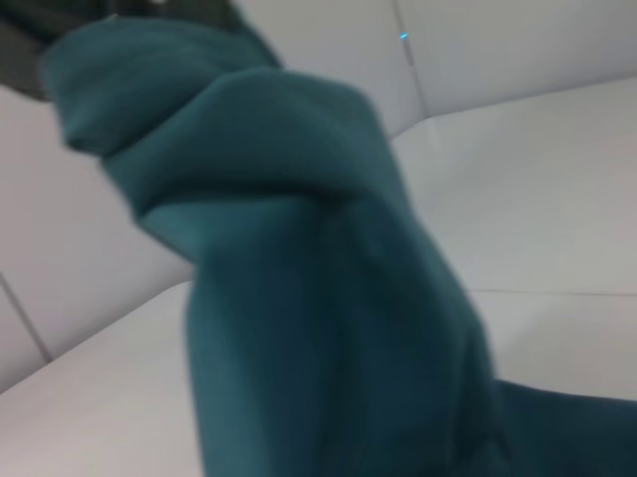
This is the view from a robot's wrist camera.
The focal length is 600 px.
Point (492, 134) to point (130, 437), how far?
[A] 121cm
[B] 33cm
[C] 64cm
C
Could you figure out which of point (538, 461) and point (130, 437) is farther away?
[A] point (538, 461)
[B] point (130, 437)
B
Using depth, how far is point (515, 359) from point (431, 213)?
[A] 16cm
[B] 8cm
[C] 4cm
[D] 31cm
D
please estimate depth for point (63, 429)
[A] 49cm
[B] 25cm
A
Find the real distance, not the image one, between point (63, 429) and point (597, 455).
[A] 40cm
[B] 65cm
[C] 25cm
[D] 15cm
A
